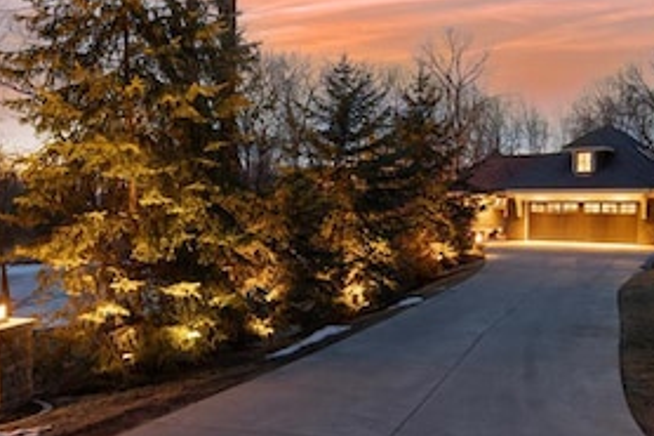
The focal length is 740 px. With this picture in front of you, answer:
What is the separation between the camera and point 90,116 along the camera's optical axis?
868 cm

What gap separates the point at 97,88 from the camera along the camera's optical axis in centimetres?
854

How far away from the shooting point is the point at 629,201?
100.0 feet

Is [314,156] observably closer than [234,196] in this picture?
No

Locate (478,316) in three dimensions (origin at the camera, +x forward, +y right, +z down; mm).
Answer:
(12777, 2580, 1701)

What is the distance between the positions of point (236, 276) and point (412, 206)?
9.19 meters

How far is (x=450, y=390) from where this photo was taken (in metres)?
7.57

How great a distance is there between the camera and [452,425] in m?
6.27

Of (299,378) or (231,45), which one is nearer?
(299,378)

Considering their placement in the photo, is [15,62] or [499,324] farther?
[499,324]

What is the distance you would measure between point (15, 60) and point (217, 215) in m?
3.09

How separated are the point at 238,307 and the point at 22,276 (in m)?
25.1

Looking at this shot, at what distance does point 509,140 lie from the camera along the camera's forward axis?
76362 mm

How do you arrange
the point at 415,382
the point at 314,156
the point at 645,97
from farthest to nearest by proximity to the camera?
1. the point at 645,97
2. the point at 314,156
3. the point at 415,382

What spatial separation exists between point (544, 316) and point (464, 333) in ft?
7.88

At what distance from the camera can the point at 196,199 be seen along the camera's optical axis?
9.09m

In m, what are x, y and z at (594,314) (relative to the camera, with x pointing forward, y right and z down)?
(13.13, 4.65, 1.70)

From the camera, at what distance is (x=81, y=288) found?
8.79 m

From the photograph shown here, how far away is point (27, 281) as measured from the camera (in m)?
30.4

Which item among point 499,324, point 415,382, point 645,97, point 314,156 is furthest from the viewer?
point 645,97

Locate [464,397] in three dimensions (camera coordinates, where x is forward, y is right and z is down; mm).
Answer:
(7286, 1336, 1757)

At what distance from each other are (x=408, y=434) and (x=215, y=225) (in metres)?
4.34

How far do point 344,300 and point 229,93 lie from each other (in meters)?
5.63
